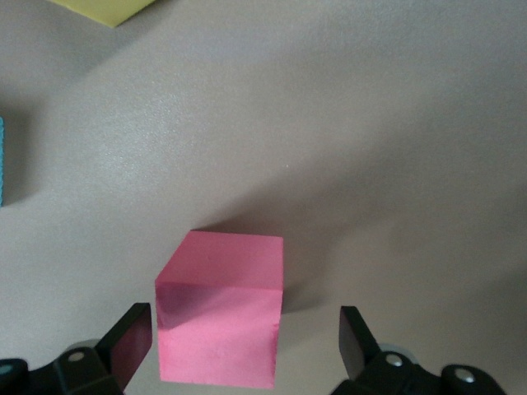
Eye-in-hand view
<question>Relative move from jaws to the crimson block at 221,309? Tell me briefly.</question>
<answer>Head 0.011 m left, 0.013 m up and 0.015 m back.</answer>
